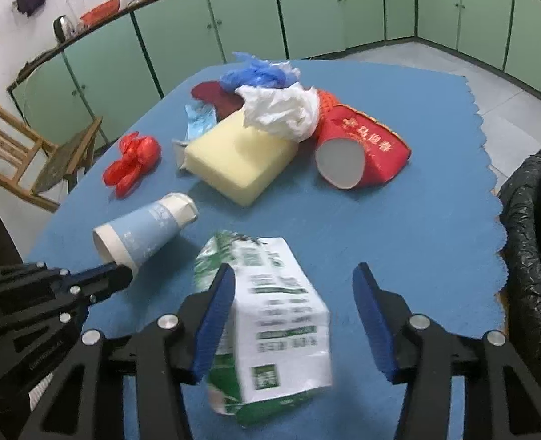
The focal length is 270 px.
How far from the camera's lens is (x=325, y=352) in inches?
5.47

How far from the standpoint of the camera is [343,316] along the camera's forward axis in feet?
0.557

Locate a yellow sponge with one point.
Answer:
[240,156]

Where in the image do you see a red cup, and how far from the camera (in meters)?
(356, 156), 0.209 meters

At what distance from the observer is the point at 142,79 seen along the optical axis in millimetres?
1304

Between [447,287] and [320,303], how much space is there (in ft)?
0.318

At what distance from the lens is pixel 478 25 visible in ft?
3.794

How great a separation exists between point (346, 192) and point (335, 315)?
11.2 centimetres

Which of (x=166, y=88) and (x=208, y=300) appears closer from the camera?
(x=208, y=300)

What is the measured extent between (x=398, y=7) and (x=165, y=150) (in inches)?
90.85

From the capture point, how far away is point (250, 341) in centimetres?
12.8

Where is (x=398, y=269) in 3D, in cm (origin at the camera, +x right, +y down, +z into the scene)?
(9.1, 3.7, 18.0)

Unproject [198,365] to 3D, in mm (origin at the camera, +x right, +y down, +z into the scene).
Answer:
(-21, 42, 69)

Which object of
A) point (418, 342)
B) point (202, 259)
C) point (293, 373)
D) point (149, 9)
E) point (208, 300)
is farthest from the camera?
point (149, 9)

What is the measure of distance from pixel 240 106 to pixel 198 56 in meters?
1.402

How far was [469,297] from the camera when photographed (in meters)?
0.149

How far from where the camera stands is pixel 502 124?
0.945 meters

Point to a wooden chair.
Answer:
(27, 152)

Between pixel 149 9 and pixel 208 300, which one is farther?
pixel 149 9

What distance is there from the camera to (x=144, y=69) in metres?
1.270
